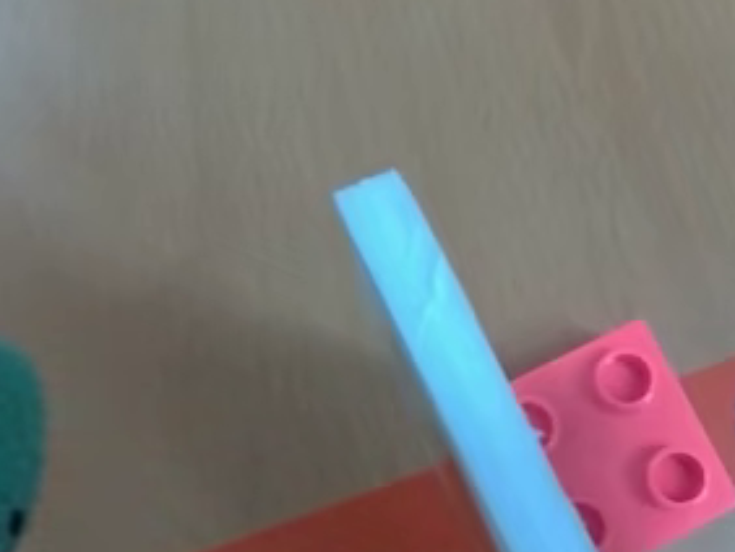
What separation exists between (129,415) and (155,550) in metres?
0.023

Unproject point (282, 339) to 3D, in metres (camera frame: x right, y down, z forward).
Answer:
(-0.014, 0.011, 0.174)

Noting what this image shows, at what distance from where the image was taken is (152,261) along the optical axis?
0.591 ft

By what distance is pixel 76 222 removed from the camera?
0.184 m

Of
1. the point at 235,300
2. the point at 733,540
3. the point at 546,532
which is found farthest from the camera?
the point at 235,300

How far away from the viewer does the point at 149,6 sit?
194 millimetres

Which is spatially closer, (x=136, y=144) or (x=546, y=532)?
(x=546, y=532)

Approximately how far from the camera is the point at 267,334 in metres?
0.174

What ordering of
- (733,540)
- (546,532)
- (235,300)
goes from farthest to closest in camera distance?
(235,300) > (733,540) > (546,532)

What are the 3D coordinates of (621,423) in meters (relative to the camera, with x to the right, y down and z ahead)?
(0.037, 0.022, 0.145)

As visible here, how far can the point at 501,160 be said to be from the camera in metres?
0.178

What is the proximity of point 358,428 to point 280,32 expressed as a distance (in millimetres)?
73

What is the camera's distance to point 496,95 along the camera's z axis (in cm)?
18.2

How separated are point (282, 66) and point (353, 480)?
75 mm

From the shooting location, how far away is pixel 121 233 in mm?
182

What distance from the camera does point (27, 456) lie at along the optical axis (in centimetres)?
12.1

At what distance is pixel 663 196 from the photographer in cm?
17.3

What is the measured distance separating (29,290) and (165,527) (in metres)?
0.047

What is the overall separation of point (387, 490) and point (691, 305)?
60 mm

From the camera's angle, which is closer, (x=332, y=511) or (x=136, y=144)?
(x=332, y=511)

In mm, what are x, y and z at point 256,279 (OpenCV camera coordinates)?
(-18, 1, 177)
